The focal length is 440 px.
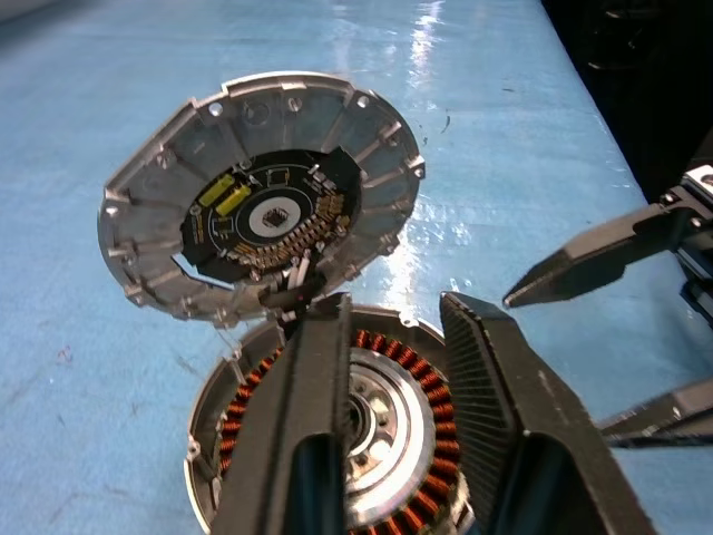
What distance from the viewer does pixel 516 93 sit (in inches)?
14.78

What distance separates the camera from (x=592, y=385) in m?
0.19

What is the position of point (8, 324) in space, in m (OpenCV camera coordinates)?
(-0.171, 0.026, 0.211)

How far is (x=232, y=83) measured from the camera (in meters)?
0.10

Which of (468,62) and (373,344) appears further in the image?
(468,62)

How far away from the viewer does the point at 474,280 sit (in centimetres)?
22.9

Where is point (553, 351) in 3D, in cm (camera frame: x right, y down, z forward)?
(8.8, 3.7, 19.9)

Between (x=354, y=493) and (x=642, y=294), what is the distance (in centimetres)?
17.8

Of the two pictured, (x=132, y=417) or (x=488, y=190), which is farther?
(x=488, y=190)

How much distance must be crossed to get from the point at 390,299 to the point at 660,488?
0.424 feet

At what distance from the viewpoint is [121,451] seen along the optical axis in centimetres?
16.7

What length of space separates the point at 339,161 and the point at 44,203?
0.846 feet

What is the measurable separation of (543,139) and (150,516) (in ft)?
1.07

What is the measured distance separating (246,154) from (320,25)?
1.503 ft

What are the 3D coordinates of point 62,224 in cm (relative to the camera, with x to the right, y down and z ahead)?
(-18.1, -2.9, 26.5)

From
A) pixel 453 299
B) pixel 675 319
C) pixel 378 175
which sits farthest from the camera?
pixel 675 319

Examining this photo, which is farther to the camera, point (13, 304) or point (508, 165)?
point (508, 165)

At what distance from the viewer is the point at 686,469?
0.16 m

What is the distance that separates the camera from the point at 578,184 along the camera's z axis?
0.929 ft

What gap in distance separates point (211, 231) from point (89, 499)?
4.51 inches

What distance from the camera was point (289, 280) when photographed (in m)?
0.14

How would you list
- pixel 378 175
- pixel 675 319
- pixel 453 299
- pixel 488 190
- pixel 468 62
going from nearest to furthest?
1. pixel 453 299
2. pixel 378 175
3. pixel 675 319
4. pixel 488 190
5. pixel 468 62

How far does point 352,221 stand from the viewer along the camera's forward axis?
0.14m
